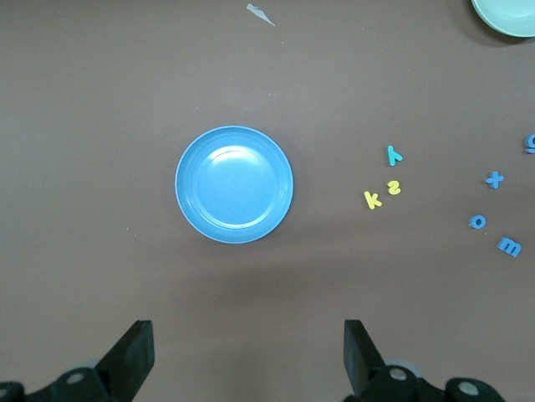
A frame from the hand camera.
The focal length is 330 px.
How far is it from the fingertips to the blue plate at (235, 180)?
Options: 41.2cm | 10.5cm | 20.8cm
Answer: 41.2cm
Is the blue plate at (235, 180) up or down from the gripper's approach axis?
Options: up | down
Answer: up
